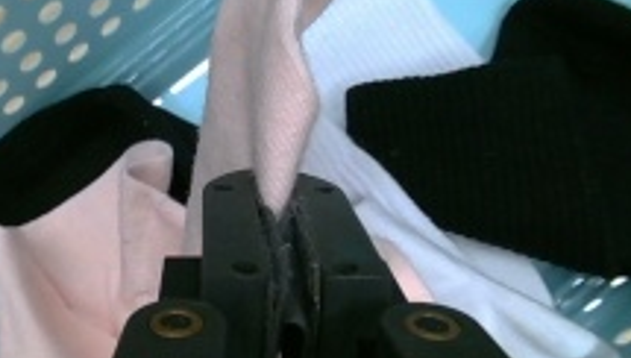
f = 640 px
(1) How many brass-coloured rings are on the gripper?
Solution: Two brass-coloured rings
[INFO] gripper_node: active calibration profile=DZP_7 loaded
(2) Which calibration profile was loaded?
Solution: The loaded calibration profile was DZP_7.
(3) Is the separation between the black sock at (x=567, y=130) and the camera under 10 cm? Write 1 for yes and 0 for no.
Solution: 0
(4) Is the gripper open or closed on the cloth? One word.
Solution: Closed
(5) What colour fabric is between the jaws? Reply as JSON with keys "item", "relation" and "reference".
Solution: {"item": "pale pink fabric", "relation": "between", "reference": "gripper jaws"}
